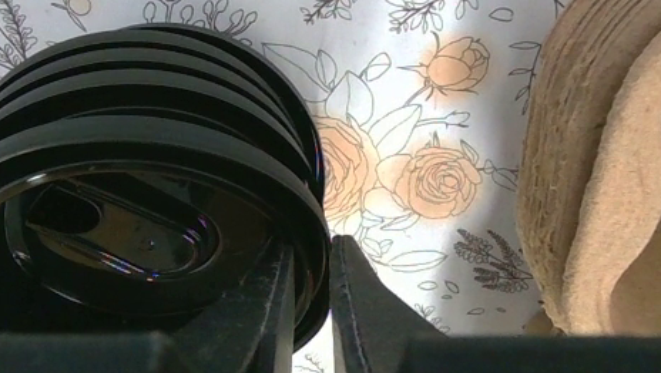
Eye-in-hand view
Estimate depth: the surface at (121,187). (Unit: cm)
14.7 cm.
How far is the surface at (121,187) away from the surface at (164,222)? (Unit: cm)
1.5 cm.
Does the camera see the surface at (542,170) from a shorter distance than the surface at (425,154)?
Yes.
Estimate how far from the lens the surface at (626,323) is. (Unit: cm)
14.6 cm.
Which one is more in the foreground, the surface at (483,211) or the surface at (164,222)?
The surface at (164,222).
